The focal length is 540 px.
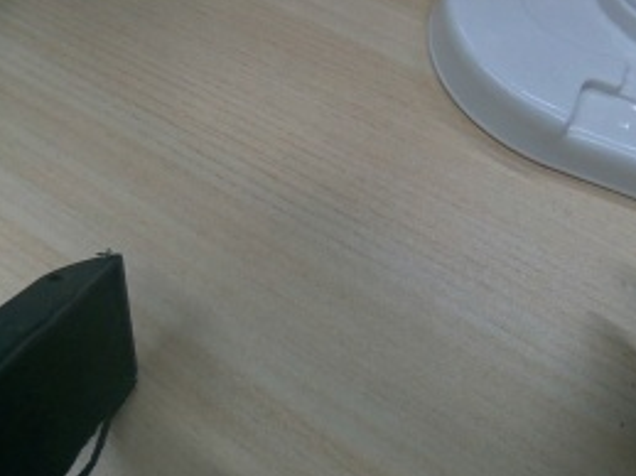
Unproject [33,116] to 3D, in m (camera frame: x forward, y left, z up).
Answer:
(0.126, 0.066, 0.028)

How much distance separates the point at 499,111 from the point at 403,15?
4.2 centimetres

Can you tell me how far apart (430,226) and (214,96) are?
59 mm

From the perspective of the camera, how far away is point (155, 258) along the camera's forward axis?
0.108m

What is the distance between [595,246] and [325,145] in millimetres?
60

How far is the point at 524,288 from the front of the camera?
0.101m

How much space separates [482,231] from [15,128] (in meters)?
0.106

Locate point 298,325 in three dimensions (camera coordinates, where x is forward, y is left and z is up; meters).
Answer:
(0.100, 0.004, -0.016)

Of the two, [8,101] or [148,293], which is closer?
[148,293]

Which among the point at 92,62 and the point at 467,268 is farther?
the point at 92,62

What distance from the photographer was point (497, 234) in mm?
107

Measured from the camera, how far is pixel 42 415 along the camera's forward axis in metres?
0.064

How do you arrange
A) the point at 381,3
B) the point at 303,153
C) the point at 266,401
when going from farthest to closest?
the point at 381,3 → the point at 303,153 → the point at 266,401

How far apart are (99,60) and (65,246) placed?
0.167 feet

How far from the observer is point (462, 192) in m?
0.111

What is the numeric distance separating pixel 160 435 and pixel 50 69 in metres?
0.093

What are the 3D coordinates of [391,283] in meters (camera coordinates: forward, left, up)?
(0.103, -0.014, -0.009)

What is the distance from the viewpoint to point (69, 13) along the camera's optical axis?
0.141 meters

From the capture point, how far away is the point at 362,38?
133 mm

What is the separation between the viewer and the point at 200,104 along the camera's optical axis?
4.93 inches

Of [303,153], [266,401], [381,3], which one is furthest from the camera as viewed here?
[381,3]

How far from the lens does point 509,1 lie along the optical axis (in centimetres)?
12.0

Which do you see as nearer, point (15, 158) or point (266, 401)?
point (266, 401)
